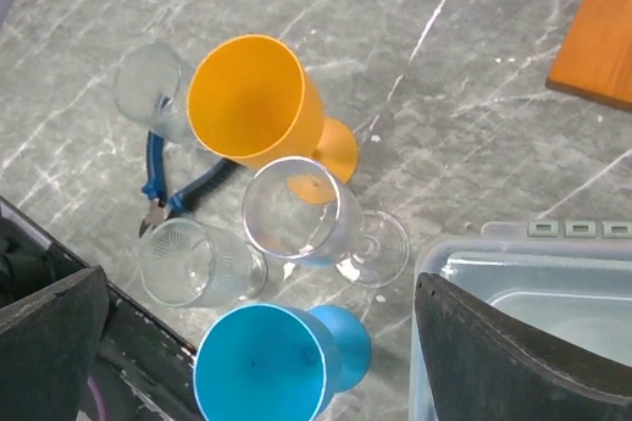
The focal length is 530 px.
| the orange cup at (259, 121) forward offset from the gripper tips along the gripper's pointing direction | 10 inches |
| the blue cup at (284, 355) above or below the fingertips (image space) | below |
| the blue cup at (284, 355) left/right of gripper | right |
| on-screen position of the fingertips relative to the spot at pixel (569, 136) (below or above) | below |
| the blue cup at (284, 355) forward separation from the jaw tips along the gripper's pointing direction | 4 inches |
